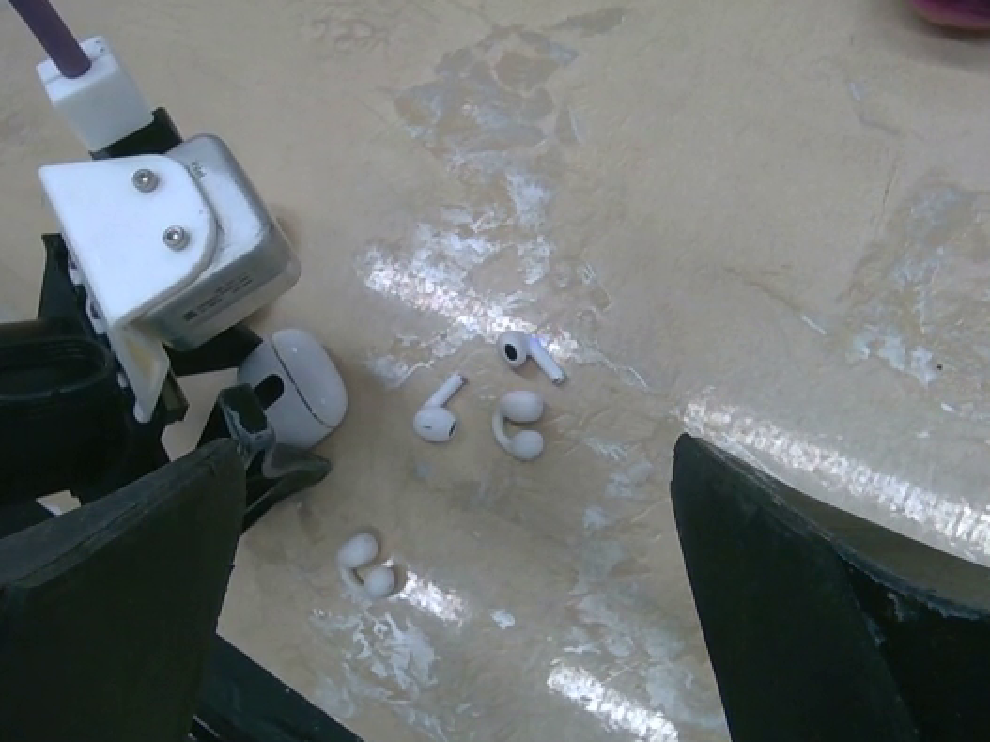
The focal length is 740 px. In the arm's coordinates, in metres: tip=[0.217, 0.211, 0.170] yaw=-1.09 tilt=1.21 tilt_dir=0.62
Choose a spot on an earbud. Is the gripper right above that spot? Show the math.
Earbud: pixel (515, 344)
Where the gripper would land: (594, 522)
Gap right in the image ≈ -0.024 m
Gap up in the image ≈ 0.070 m
Image right, in the arm's axes = (cos(yaw), sin(yaw)) = (cos(-1.09), sin(-1.09)) = (0.462, -0.887)
Image up, in the arm's axes = (-sin(yaw), cos(yaw)) = (0.887, 0.462)
Move = gap right × image right + gap up × image up = -0.024 × (0.462, -0.887) + 0.070 × (0.887, 0.462) = (0.051, 0.054) m
Target = tip + move = (0.217, 0.211) + (0.051, 0.054) = (0.268, 0.265) m
Distance to move = √(0.051² + 0.054²) = 0.074 m
Lined up (within 0.02 m)? 0.074 ≥ 0.02, so no
